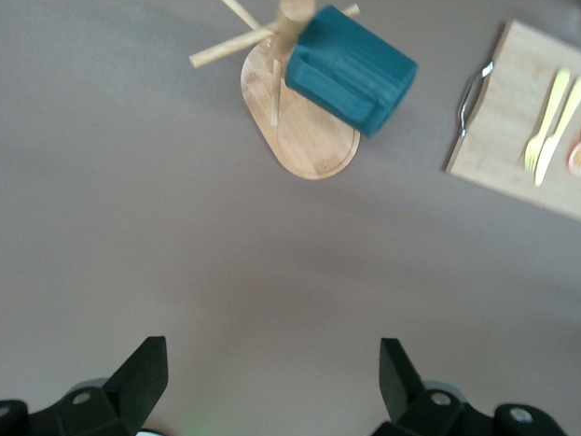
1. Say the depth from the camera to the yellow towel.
Not in this picture.
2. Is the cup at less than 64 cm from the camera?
Yes.
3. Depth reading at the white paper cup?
No white paper cup visible.
